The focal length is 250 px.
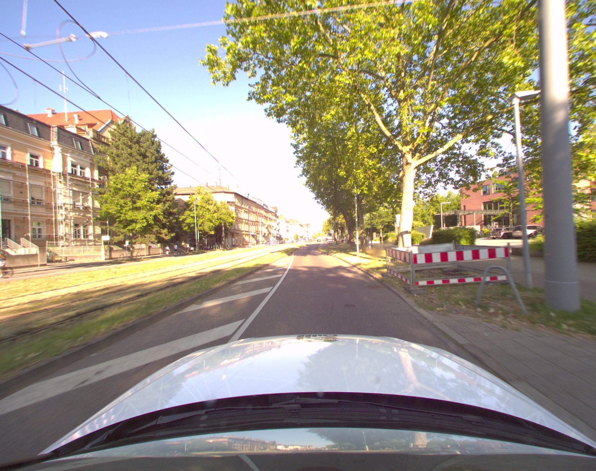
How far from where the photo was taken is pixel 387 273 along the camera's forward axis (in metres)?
9.15

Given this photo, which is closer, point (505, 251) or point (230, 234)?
point (505, 251)

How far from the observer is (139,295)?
821 cm

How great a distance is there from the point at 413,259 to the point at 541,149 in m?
3.30

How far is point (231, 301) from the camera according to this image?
6753mm

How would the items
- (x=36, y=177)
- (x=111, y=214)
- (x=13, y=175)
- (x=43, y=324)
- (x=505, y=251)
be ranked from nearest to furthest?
(x=43, y=324), (x=505, y=251), (x=111, y=214), (x=13, y=175), (x=36, y=177)

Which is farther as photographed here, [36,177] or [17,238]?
[36,177]

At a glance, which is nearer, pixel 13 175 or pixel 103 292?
pixel 103 292

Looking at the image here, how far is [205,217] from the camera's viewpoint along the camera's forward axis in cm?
4568

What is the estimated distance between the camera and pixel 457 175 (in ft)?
51.9

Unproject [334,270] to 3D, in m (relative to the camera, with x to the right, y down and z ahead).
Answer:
(1.96, 1.80, 13.11)

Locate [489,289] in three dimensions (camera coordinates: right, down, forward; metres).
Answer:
(4.70, 1.30, 5.84)

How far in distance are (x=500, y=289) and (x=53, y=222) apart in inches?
1881

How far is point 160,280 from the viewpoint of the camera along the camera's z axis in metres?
11.3

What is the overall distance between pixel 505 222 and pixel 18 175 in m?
80.0

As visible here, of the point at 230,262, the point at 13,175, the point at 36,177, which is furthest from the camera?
the point at 36,177

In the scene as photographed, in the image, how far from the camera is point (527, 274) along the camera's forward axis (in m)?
5.48

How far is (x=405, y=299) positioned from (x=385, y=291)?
1.21 meters

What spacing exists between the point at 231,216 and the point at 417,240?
3924cm

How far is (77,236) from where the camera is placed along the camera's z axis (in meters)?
36.9

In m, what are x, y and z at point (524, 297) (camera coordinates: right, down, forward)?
(4.64, 1.26, 4.83)

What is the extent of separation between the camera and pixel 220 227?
67140 millimetres

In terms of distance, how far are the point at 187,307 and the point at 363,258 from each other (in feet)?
42.7
